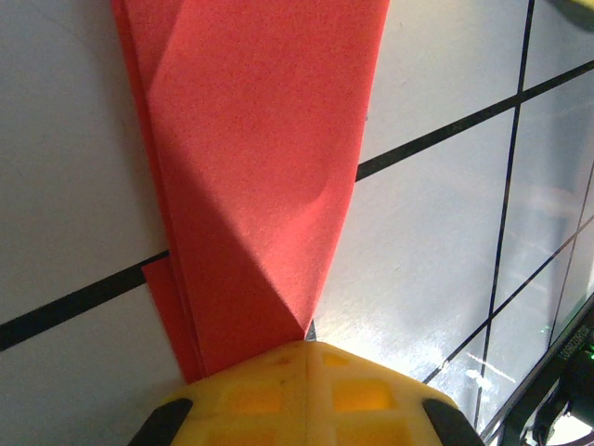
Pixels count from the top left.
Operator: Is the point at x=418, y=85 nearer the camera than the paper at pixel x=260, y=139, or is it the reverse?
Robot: The nearer one is the paper at pixel x=260, y=139.
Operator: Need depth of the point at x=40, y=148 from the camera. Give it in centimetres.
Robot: Roughly 4.9 cm from the viewpoint.
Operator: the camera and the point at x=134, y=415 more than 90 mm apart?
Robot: no
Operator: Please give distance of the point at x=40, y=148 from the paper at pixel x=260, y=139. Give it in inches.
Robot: 1.3 in or so.
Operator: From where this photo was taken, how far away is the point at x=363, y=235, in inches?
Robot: Its depth is about 3.8 in.
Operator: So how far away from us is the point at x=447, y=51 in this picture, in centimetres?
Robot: Depth: 9.4 cm.
